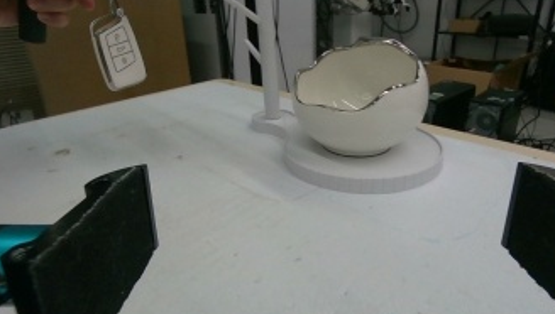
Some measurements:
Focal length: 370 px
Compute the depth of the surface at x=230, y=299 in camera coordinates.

The surface at x=230, y=299 sits about 22.3 cm away.

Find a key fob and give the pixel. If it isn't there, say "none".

x=117, y=53

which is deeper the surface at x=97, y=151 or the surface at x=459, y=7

That would be the surface at x=459, y=7.

